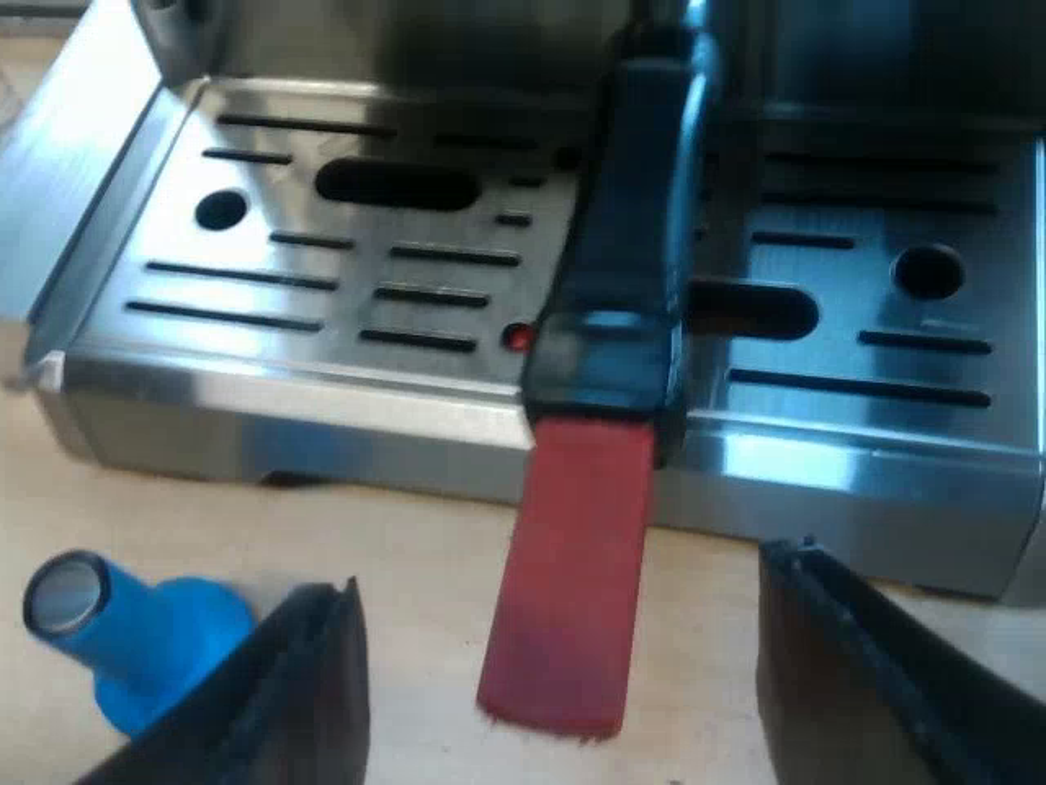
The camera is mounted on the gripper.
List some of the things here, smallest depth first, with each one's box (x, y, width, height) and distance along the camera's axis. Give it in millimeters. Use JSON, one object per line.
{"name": "blue coffee tamper", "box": [23, 551, 230, 185], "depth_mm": 275}
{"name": "silver espresso machine", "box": [0, 0, 1046, 602], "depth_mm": 325}

